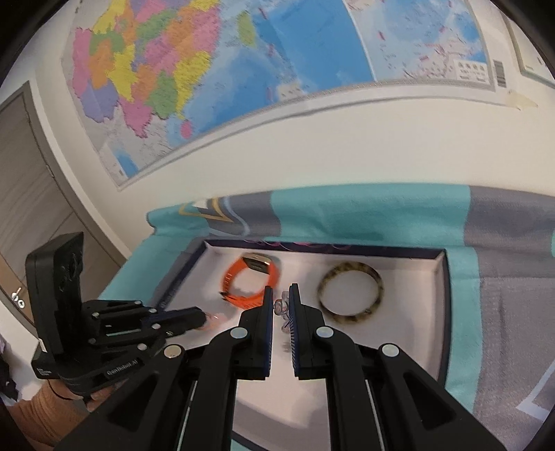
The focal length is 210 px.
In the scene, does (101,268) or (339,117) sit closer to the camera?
(339,117)

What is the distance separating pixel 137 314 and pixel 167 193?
0.357 meters

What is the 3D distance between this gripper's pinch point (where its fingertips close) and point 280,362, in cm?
7.5

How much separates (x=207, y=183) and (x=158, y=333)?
0.922ft

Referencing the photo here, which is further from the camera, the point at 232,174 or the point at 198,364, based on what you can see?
the point at 232,174

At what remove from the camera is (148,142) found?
1.115 ft

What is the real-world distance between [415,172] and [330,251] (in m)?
0.131

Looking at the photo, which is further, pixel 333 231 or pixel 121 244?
pixel 121 244

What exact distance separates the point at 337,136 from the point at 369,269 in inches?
5.66

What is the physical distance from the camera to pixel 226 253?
0.287 metres

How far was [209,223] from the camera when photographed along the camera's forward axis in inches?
15.70

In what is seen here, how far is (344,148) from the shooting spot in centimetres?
21.4

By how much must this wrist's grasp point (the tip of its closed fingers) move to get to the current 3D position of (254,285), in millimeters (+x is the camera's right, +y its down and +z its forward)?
(-30, 15, 108)

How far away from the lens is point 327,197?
249mm

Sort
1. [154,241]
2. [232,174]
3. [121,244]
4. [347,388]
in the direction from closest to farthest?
[347,388] → [232,174] → [154,241] → [121,244]

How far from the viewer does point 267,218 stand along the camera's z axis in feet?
1.032

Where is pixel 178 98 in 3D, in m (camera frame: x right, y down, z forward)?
(-0.153, -0.213, 0.243)

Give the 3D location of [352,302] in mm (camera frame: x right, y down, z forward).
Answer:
(65, 56, 177)

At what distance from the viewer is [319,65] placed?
156 millimetres

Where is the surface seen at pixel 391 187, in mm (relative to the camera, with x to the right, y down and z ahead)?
(124, -57, 208)

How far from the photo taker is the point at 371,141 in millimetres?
194

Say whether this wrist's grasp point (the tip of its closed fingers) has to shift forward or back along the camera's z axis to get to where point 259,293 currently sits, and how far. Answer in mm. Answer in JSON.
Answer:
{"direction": "forward", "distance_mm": 73}

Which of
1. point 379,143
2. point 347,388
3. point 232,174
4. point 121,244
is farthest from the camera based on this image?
point 121,244

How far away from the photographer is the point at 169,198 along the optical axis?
450mm

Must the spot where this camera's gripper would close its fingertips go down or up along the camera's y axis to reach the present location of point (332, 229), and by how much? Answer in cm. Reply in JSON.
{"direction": "up", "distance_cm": 5.0}

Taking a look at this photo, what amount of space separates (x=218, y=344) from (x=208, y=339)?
16.1 cm

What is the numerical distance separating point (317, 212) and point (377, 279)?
121 millimetres
